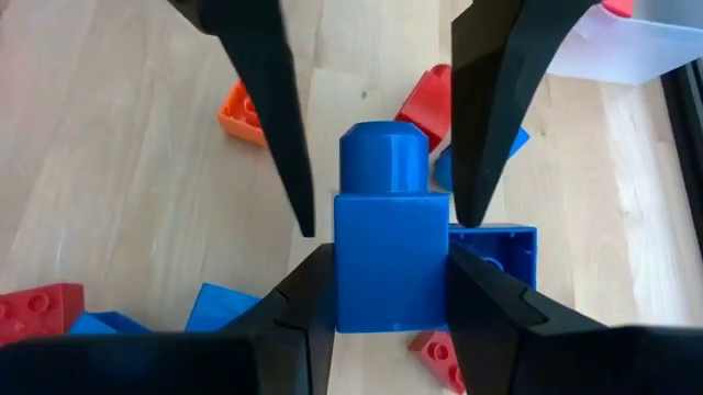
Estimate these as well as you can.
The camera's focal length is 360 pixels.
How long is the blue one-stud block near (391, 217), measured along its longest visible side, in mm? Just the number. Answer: 57
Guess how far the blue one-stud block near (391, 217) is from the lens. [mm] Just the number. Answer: 95
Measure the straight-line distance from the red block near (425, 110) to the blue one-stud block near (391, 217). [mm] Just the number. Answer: 140
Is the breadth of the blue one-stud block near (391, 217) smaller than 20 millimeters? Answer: No
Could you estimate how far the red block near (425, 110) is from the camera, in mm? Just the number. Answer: 217
